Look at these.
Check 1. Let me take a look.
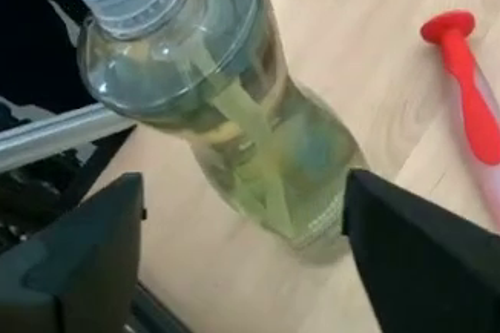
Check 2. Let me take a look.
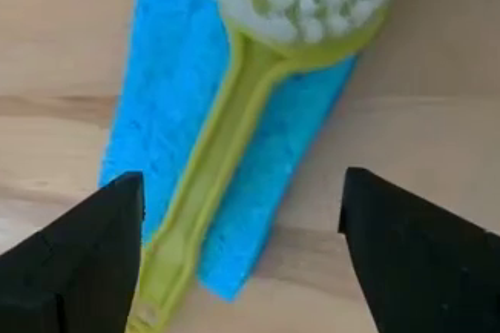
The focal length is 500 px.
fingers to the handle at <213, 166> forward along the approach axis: 1.2 inches.
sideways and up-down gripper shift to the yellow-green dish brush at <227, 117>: Left: 0.0 inches / up: 0.3 inches.
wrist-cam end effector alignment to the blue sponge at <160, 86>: Left: 0.8 inches / up: 0.3 inches.
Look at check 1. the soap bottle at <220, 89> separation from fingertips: 1.6 inches.
